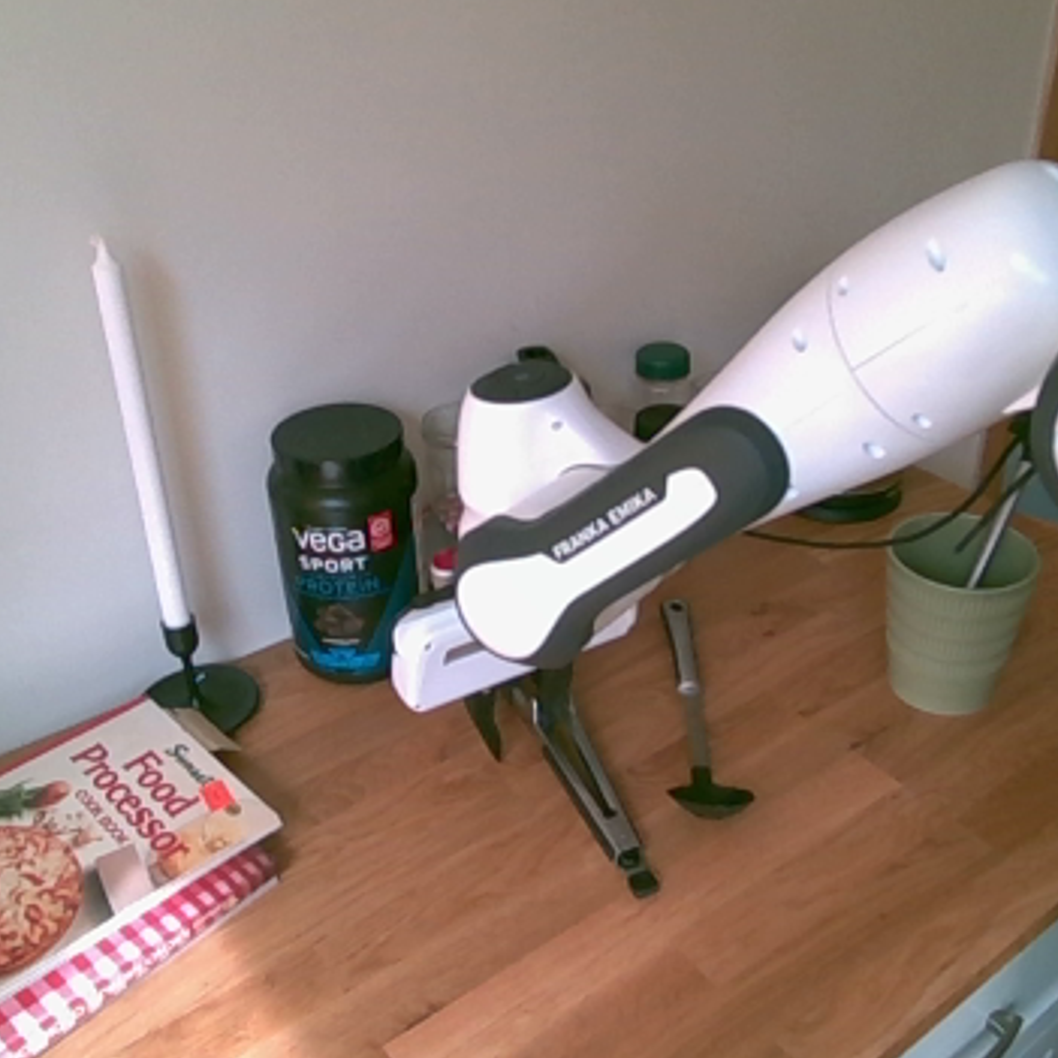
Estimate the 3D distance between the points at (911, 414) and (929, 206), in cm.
9.4
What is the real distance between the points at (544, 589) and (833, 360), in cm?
21.7
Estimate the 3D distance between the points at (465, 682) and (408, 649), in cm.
5.9
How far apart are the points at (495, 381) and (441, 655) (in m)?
0.210
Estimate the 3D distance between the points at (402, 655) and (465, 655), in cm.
4.7
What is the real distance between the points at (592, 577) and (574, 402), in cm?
15.8
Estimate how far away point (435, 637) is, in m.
0.864
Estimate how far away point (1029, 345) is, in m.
0.514
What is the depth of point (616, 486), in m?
0.637
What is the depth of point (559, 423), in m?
0.775
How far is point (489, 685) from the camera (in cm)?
93.1
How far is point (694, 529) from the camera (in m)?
0.618
